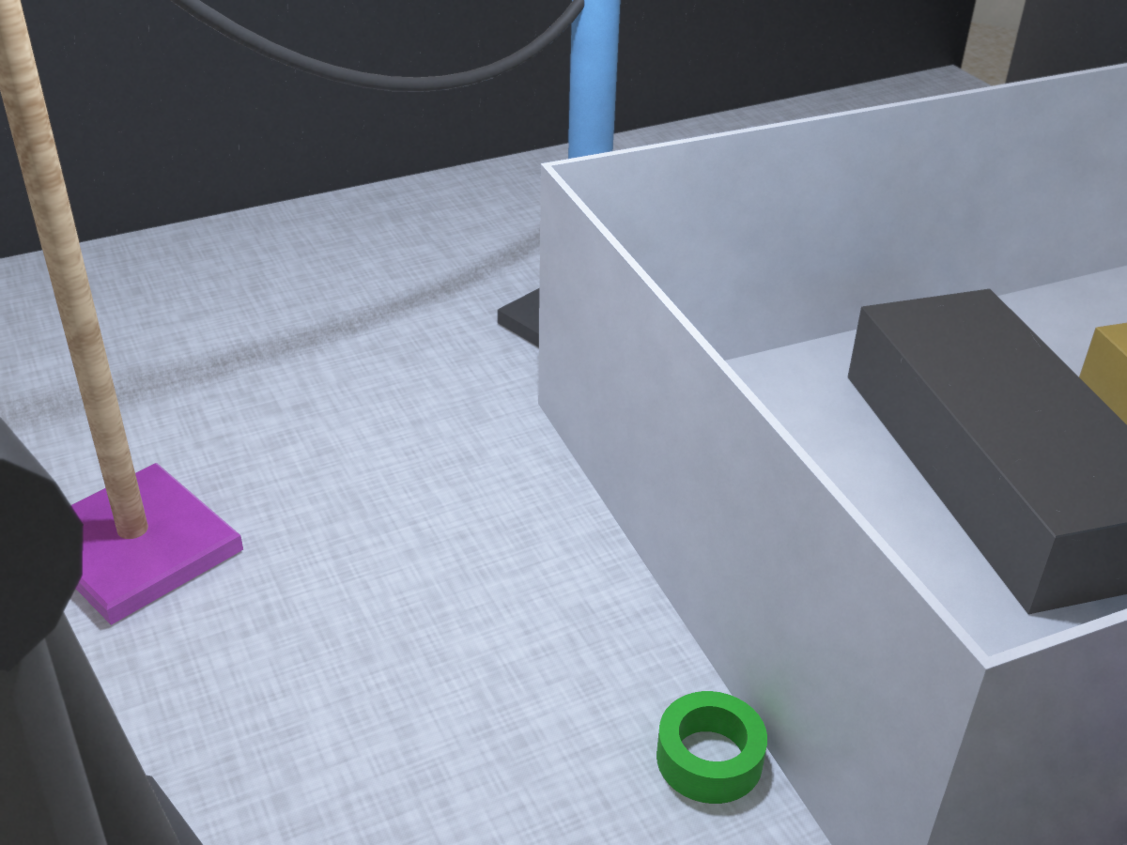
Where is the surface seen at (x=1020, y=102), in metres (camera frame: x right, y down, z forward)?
(0.298, -0.208, 0.830)

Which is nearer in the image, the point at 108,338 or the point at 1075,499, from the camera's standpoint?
the point at 1075,499

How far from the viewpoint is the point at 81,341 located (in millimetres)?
614

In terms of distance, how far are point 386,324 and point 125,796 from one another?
0.561 m

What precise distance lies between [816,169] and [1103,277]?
0.300 m

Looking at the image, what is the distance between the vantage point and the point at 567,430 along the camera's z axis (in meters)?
0.780

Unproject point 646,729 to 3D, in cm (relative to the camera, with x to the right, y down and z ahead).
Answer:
(4.0, 14.9, 61.9)

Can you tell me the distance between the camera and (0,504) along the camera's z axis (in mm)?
267

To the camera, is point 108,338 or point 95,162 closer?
point 108,338

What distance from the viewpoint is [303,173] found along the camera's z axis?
102.4 cm

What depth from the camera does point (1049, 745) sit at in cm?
48.4

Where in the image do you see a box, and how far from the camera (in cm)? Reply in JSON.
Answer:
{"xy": [1003, 441], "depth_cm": 70.5}

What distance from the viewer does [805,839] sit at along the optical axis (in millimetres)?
572

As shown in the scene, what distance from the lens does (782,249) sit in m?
0.823

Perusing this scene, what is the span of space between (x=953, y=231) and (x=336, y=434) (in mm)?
440

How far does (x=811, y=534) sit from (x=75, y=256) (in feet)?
1.170

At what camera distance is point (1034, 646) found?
43.8 centimetres

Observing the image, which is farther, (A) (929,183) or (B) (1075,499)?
(A) (929,183)
